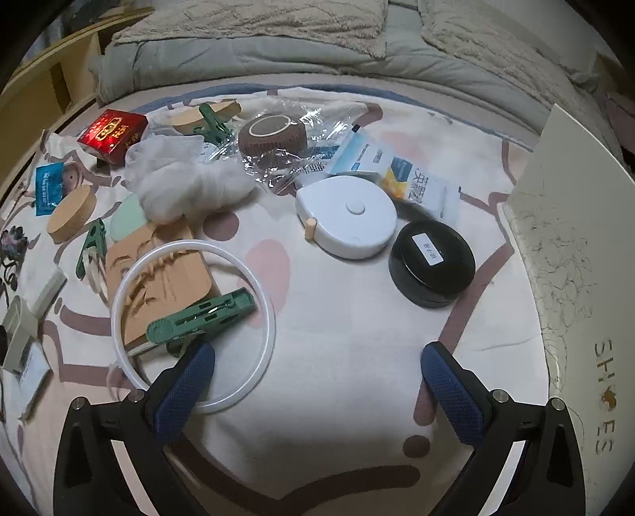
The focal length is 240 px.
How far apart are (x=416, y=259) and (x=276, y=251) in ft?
0.24

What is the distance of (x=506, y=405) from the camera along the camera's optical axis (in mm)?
54

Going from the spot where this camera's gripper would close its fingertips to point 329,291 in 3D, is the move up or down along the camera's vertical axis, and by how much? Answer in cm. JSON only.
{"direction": "up", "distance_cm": 2.7}

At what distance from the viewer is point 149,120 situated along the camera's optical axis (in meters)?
0.19

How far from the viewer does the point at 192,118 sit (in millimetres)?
179

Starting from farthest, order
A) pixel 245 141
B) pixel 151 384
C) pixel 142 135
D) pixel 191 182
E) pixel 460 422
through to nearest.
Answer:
pixel 142 135 → pixel 245 141 → pixel 191 182 → pixel 151 384 → pixel 460 422

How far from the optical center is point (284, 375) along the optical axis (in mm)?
98

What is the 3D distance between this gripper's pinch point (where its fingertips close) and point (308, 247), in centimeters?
5.1

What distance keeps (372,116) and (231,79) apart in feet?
1.25

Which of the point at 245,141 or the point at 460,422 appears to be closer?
the point at 460,422

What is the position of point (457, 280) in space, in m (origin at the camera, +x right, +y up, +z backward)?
(0.071, -0.004, -0.113)

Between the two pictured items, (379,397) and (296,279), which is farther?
(296,279)

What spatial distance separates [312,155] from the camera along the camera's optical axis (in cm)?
15.0

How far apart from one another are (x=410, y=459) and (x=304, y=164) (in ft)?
0.57

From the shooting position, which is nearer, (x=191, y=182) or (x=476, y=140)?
(x=191, y=182)

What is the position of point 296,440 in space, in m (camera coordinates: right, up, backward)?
(-0.010, -0.069, -0.084)

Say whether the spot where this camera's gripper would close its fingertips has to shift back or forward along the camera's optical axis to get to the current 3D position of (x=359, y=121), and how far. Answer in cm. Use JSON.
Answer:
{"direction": "forward", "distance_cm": 4.9}

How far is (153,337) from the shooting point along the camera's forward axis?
86mm

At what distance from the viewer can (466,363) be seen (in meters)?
0.10

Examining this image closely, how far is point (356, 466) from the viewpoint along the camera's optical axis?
78 millimetres

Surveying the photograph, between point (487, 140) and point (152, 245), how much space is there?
0.32m

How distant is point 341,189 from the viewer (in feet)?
0.45

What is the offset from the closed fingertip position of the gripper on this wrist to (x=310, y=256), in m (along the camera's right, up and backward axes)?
(-0.006, 0.046, -0.002)

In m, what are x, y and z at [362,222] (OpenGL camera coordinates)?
(0.023, 0.027, -0.129)

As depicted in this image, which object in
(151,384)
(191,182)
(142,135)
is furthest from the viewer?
(142,135)

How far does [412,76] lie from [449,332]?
553mm

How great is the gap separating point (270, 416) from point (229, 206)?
121 mm
